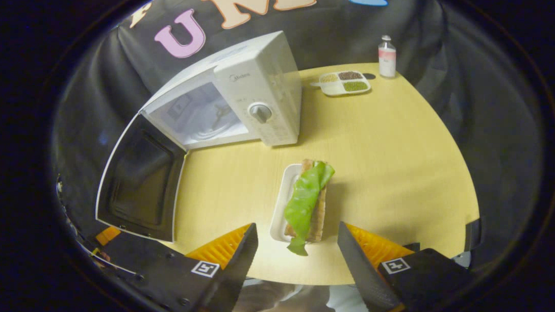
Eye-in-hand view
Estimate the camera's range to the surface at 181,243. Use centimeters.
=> 33.8 centimeters
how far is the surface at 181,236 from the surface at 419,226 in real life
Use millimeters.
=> 563 millimeters
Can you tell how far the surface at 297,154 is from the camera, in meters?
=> 0.364 meters
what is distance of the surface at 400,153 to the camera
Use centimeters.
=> 26.5 centimeters
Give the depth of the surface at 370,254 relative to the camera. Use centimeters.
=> 7.7 centimeters
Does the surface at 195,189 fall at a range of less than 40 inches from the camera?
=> yes
